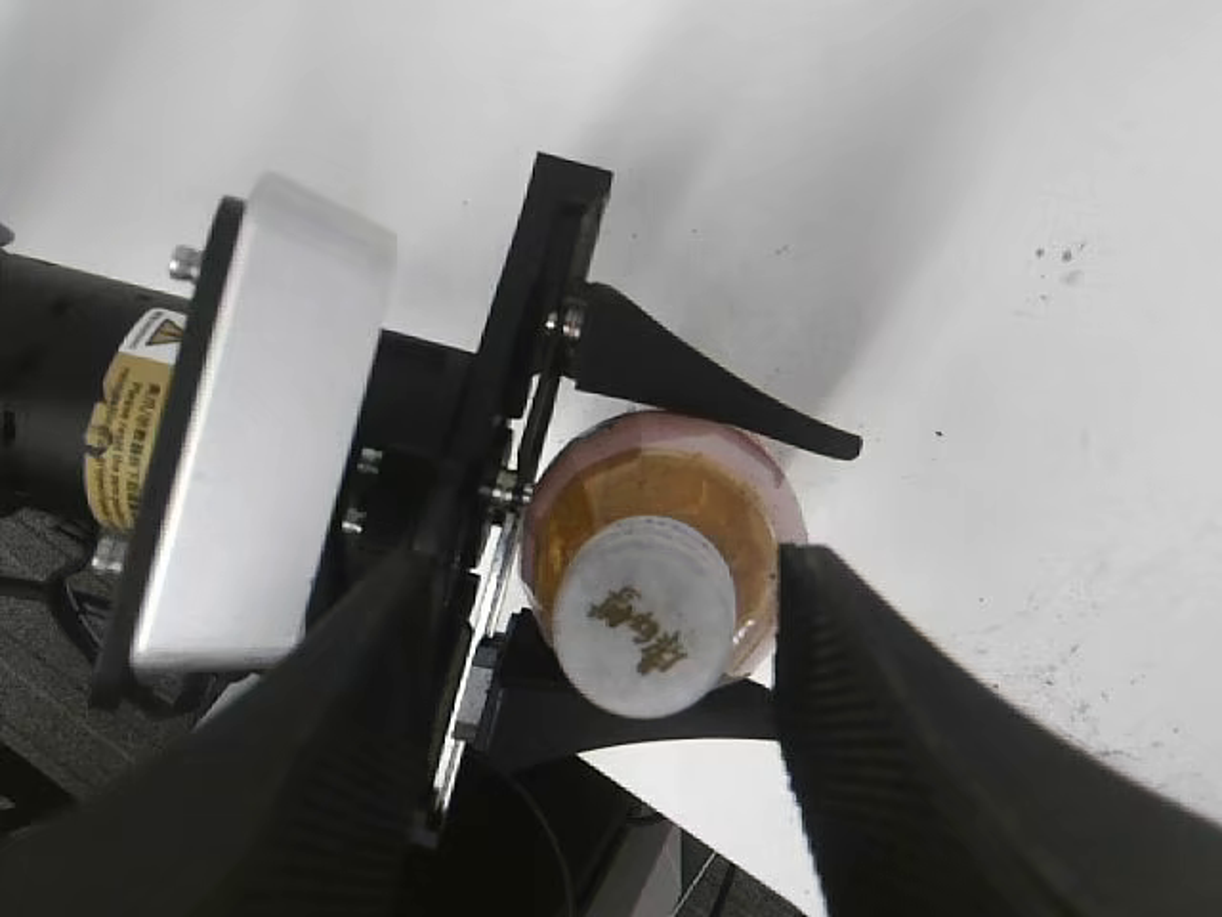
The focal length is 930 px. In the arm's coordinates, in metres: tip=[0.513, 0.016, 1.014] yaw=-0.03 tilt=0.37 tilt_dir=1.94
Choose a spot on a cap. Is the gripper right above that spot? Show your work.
Cap: at (650, 619)
Going straight down, the gripper lands at: (631, 565)
Offset right in the image: about 0.003 m
Offset up in the image: about -0.009 m
Image right, in the arm's axes = (cos(yaw), sin(yaw)) = (cos(-0.03), sin(-0.03)) = (1.000, -0.030)
Image up, in the arm's axes = (-sin(yaw), cos(yaw)) = (0.030, 1.000)
Move = offset right * image right + offset up * image up = 0.003 * (1.000, -0.030) + (-0.009) * (0.030, 1.000) = (0.003, -0.009) m
New position = tip + move = (0.513, 0.016) + (0.003, -0.009) = (0.516, 0.007) m
Distance to move = sqrt(0.003^2 + (-0.009)^2) = 0.009 m
Lined up (within 0.02 m)? 0.009 < 0.02, so yes
